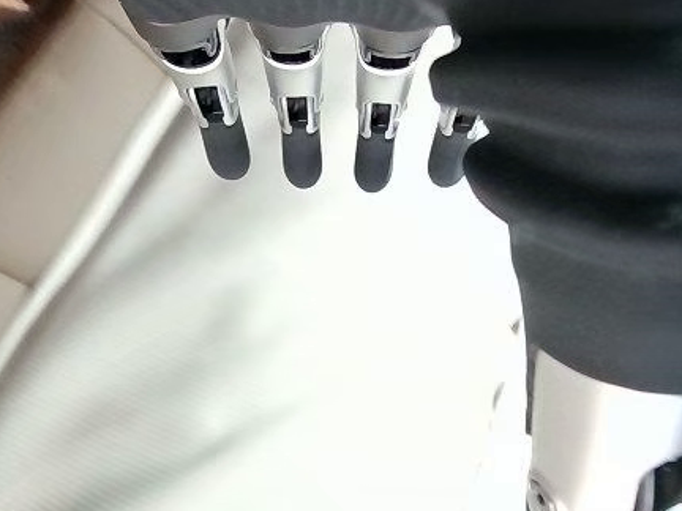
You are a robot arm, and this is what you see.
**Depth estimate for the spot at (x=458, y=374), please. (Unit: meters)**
0.333 m.

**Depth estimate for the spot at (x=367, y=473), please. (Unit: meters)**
0.305 m.

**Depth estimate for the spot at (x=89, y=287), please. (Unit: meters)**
0.336 m.

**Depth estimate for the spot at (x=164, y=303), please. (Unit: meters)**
0.325 m.

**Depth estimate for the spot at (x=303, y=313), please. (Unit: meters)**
0.327 m.

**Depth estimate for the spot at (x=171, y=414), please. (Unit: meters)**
0.295 m.

